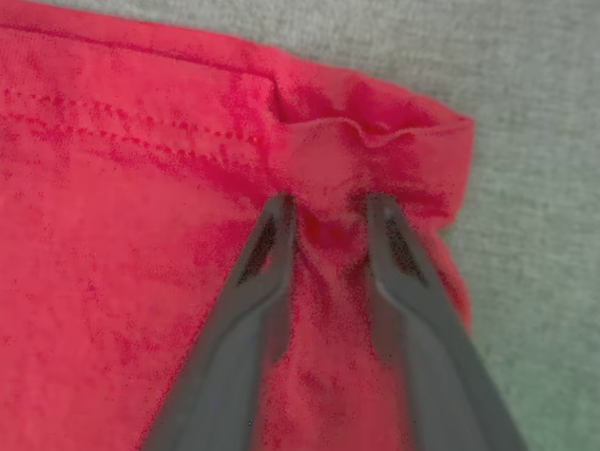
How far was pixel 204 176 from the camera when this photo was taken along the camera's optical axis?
0.10 metres

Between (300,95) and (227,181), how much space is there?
2.2cm

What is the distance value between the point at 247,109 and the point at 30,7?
0.172 feet

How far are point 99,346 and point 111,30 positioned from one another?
0.06 metres

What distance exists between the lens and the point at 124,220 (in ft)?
0.34

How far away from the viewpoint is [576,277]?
0.313ft

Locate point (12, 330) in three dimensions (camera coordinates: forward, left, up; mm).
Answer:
(103, 56, -20)

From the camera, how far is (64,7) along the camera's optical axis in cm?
10.6

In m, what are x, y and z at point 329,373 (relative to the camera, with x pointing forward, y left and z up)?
(0.098, -0.006, -0.027)

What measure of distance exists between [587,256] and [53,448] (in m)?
0.11

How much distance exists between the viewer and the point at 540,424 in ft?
0.31

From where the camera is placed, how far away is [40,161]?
0.10 m

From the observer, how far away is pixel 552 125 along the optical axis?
0.10 m

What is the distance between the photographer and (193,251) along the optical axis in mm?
102

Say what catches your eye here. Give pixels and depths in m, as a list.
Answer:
- red hem (71,47): 0.104 m
